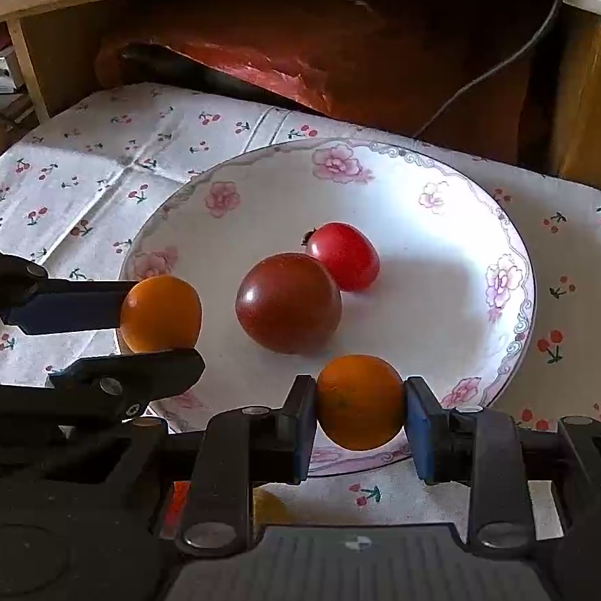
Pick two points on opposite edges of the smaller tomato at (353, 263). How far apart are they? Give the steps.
Physical size: about 3.5 cm
Opposite edges: (320, 227), (372, 284)
Apparent size = sqrt((372 - 320)^2 + (284 - 227)^2) = 77 px
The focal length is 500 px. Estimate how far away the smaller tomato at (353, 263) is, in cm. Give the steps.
Distance from the camera = focal length * physical size / apparent size = 500 * 3.5 / 77 = 22.7 cm
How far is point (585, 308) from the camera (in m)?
0.23
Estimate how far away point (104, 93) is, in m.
0.37
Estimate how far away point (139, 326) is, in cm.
15.7
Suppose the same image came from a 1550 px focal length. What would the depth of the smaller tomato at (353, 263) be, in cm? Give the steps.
Distance from the camera = focal length * physical size / apparent size = 1550 * 3.5 / 77 = 70.5 cm
